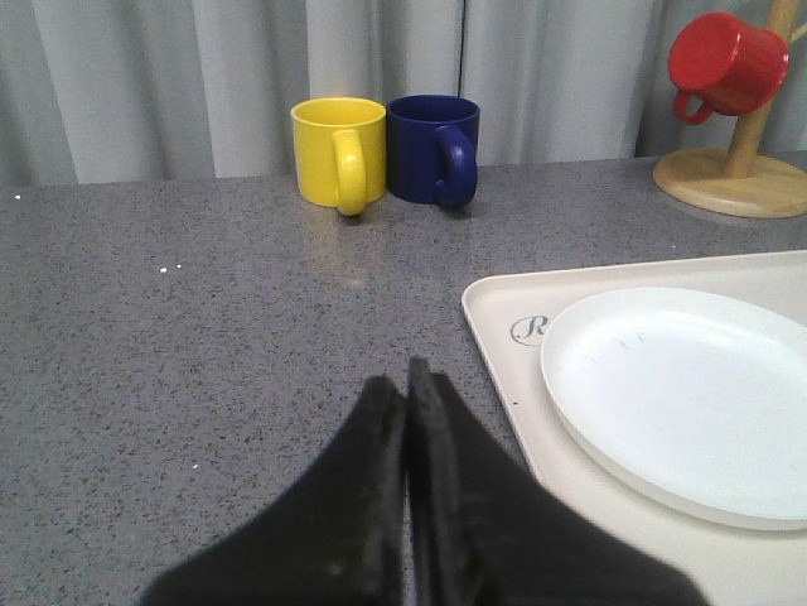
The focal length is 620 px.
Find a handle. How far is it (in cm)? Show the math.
Pixel: (455, 190)
Edges: (455, 209), (457, 128)
Apparent size = √((457 − 455)² + (209 − 128)²) = 81 px
Real size ≈ 7.1 cm
Distance = focal length × real size / apparent size = 620 × 7.1 / 81 = 54.3 cm
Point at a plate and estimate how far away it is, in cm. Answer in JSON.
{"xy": [676, 384], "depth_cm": 37.2}
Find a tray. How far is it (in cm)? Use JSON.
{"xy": [740, 567], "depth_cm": 27.5}
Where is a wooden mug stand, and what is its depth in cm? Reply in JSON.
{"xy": [735, 182], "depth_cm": 60.6}
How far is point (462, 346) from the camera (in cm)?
40.5
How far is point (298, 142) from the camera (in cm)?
57.2
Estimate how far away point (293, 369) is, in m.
0.386
